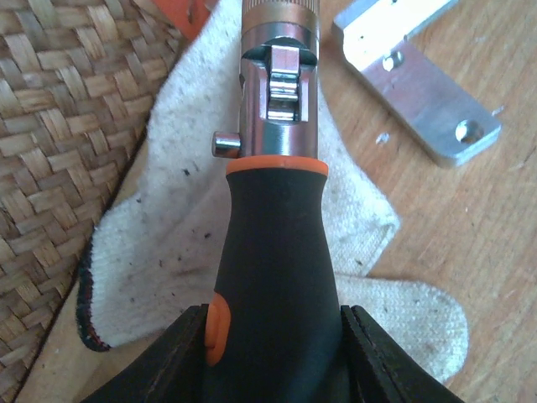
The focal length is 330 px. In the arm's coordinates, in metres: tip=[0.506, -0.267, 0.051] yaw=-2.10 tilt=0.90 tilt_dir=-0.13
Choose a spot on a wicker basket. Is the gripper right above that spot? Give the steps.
Wicker basket: pixel (86, 65)
Going straight down, the gripper lands at: (276, 320)
Offset right in the image ~ -0.072 m
Offset up in the image ~ 0.101 m
Image right, in the arm's axes = (cos(yaw), sin(yaw)) = (cos(-2.10), sin(-2.10)) = (-0.505, -0.863)
Image up, in the arm's axes = (-sin(yaw), cos(yaw)) = (0.863, -0.505)
Move = offset right * image right + offset up * image up = -0.072 * (-0.505, -0.863) + 0.101 * (0.863, -0.505) = (0.124, 0.011) m
Target = tip + move = (0.506, -0.267) + (0.124, 0.011) = (0.630, -0.256) m
Distance to move = sqrt(0.124**2 + 0.011**2) = 0.124 m
Lined up (within 0.02 m)? 0.124 >= 0.02, so no
